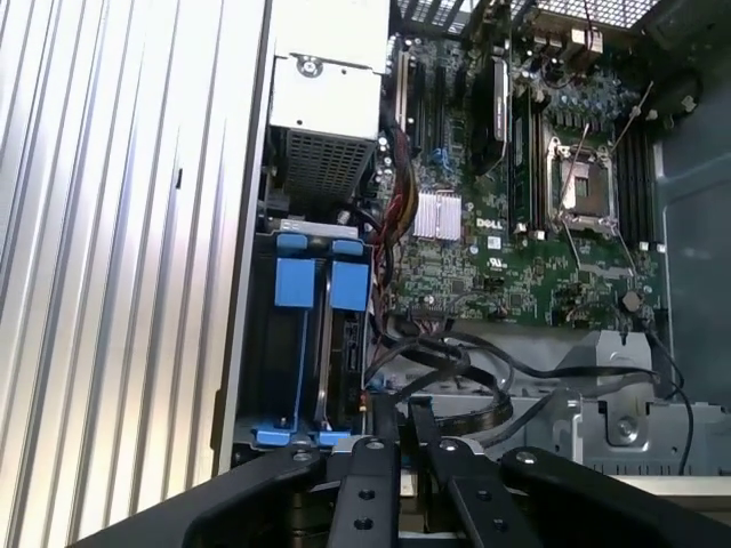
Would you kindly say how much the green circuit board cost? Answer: I can't tell from the photo
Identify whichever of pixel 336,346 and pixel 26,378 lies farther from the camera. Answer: pixel 26,378
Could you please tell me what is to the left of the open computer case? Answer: A ridged, silvery surface
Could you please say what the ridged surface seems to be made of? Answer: It seems to be made of shiny metal.
